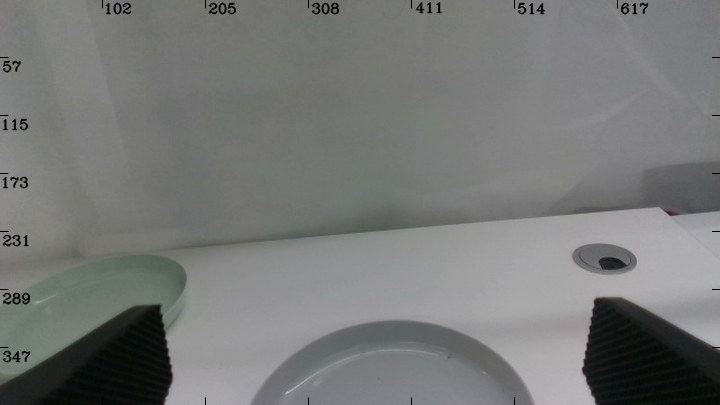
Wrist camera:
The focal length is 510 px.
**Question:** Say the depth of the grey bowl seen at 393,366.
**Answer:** 38.1 cm

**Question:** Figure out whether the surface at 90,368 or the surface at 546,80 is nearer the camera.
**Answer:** the surface at 90,368

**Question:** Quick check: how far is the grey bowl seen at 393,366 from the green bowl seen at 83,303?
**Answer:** 33.9 cm

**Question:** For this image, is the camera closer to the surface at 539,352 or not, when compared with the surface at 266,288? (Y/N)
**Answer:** Y

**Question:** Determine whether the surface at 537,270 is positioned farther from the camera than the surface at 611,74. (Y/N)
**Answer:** N

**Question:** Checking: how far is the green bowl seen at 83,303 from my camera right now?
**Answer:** 52.5 cm

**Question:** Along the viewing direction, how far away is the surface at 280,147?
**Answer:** 58.3 cm

